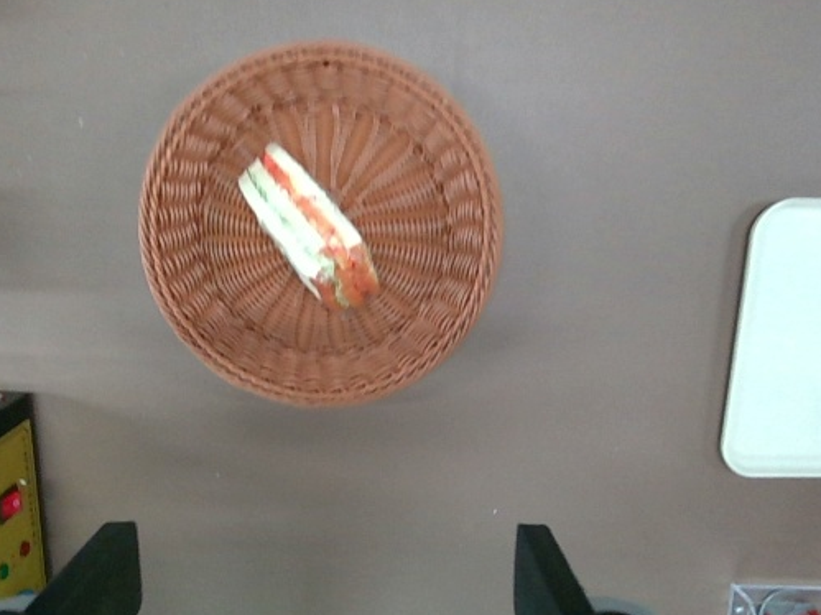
Q1. How far does the camera sit from the reddish-brown wicker basket?
[A] 103.8in [B] 36.8in [C] 61.8in [D] 21.9in
A1. [D] 21.9in

Q2. What does the reddish-brown wicker basket measure across?
[A] 11.5in [B] 3.2in [C] 6.1in [D] 21.7in
A2. [A] 11.5in

Q3. How far is the reddish-brown wicker basket at (211,311) from the sandwich at (305,227)?
[A] 2.8in [B] 5.6in
A3. [B] 5.6in

Q4. What's the range from the camera to the cream tray?
[A] 5.4in [B] 14.4in [C] 23.3in [D] 8.8in
A4. [C] 23.3in

